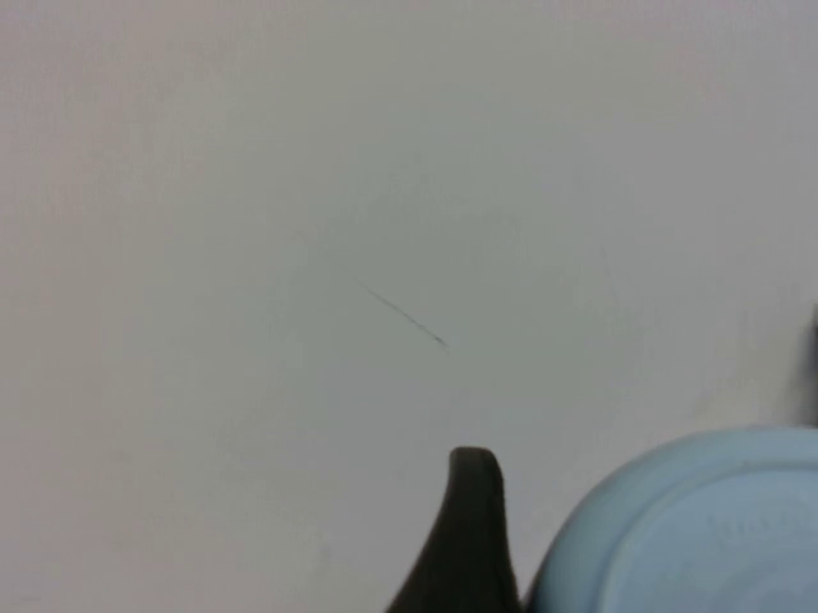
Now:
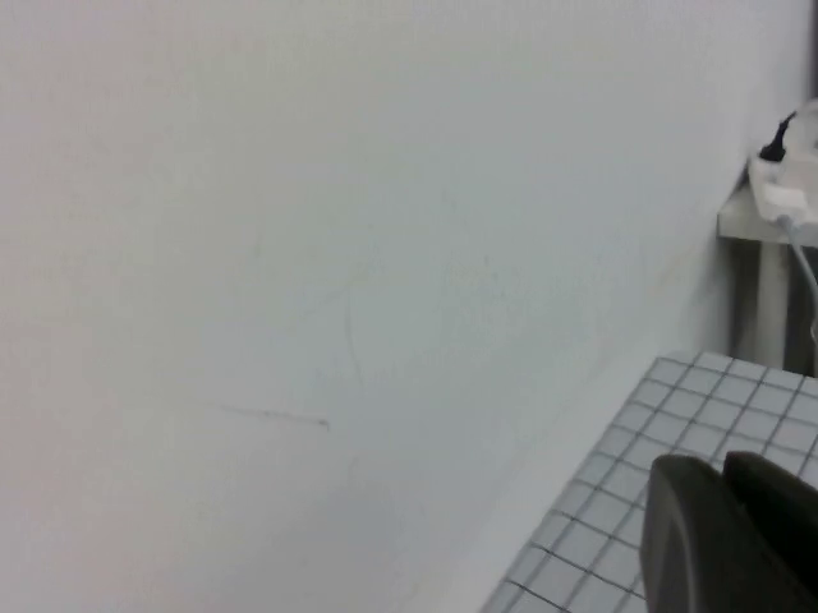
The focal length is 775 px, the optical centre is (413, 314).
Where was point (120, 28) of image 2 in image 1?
out of view
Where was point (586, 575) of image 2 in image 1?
out of view
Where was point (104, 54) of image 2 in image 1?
out of view
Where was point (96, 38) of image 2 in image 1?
out of view
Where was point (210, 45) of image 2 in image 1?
out of view
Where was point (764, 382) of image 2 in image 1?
out of view
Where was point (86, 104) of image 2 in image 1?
out of view
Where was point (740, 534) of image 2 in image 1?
on the gripper
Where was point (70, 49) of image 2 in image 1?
out of view
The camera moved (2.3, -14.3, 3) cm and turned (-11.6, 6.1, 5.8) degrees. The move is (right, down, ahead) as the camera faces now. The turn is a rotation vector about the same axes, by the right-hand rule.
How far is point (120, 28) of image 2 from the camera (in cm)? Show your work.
In image 1: out of view, so can't triangulate
Depth: about 31.7 cm
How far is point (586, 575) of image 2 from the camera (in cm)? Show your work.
In image 1: out of view, so can't triangulate
Depth: about 80.5 cm
